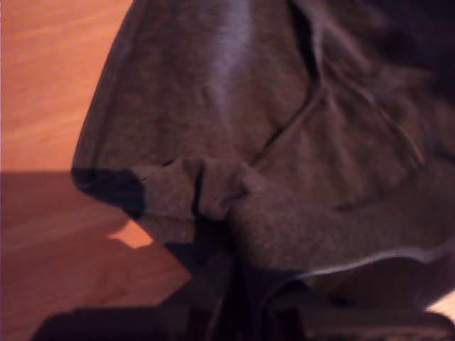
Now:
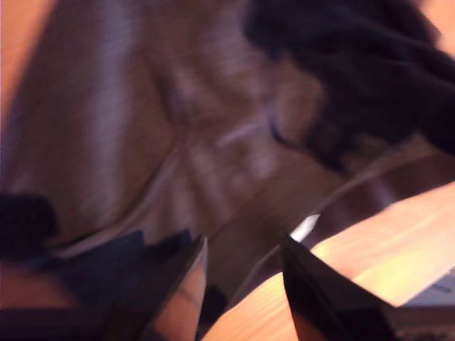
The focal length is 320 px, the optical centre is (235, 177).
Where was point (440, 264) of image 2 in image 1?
out of view
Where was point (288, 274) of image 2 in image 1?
on the gripper
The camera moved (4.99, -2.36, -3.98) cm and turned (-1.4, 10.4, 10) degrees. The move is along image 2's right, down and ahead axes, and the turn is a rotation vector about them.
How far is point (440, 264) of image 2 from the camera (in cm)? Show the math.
In image 1: out of view, so can't triangulate
Depth ~ 27.6 cm
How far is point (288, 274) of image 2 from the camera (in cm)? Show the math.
In image 1: it moves with the camera, so can't triangulate
Depth ~ 11.5 cm
